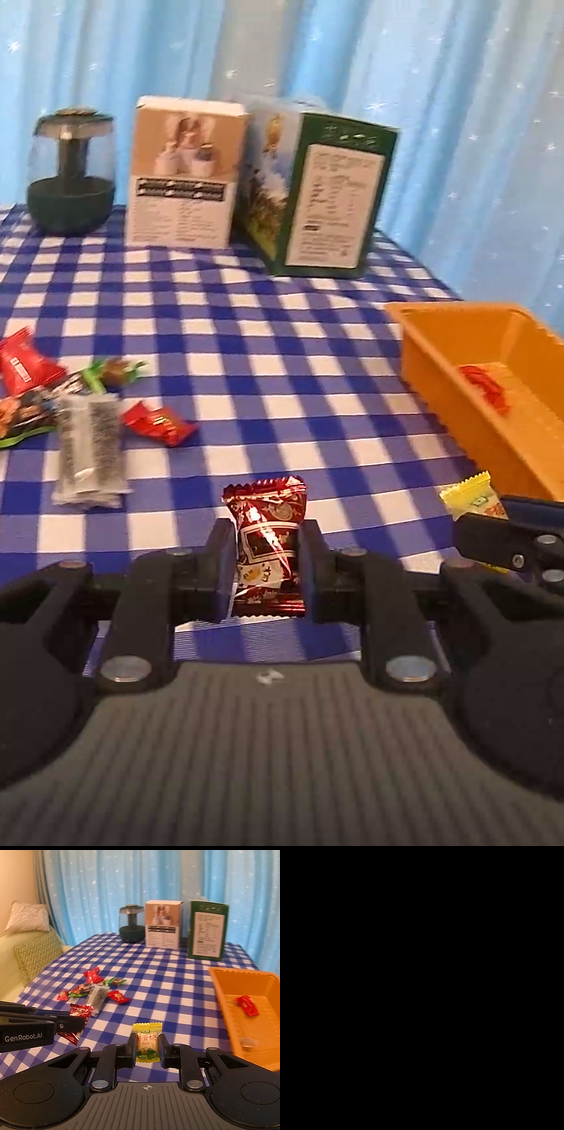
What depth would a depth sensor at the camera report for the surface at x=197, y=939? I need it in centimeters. In camera coordinates, the surface at x=197, y=939 has a depth of 49.1 cm.
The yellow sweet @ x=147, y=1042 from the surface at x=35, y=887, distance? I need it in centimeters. From the yellow sweet @ x=147, y=1042 to the surface at x=35, y=887 it is 189.3 cm.
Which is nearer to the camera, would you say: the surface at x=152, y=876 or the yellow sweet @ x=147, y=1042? Of the surface at x=152, y=876 and the yellow sweet @ x=147, y=1042, nearest the camera position is the yellow sweet @ x=147, y=1042.
